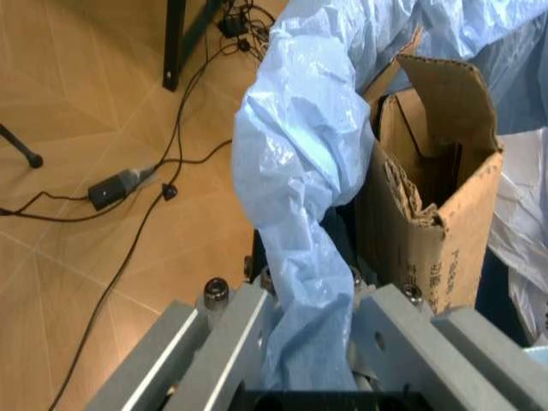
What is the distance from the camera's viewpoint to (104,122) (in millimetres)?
963

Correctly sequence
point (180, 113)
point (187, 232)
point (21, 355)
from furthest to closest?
1. point (180, 113)
2. point (187, 232)
3. point (21, 355)

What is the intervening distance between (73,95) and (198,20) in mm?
604

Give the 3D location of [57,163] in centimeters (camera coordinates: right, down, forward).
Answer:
(-65.9, -10.0, 84.1)

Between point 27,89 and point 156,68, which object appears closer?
point 27,89

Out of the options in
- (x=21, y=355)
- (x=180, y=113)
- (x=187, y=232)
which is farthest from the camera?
(x=180, y=113)

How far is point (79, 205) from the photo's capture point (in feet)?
2.66

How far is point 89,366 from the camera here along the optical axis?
0.66 m

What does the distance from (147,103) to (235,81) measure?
0.41 metres

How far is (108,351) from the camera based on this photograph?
0.69 metres

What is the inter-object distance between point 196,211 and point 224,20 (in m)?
0.91

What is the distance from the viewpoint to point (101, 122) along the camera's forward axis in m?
0.96

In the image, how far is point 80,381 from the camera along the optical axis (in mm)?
642

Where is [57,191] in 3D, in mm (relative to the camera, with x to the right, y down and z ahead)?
(-632, -35, 806)

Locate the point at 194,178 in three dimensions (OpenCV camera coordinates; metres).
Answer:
(-0.279, -0.078, 0.994)

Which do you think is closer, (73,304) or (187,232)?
(73,304)

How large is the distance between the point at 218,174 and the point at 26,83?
2.204 ft

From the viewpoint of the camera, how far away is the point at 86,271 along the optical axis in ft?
2.44

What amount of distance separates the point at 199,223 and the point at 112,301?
0.30 metres

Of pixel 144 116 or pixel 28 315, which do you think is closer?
pixel 28 315

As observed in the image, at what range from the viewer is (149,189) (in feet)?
2.99

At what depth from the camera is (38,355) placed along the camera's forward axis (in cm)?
63.4

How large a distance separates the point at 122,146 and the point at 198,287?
1.507 ft
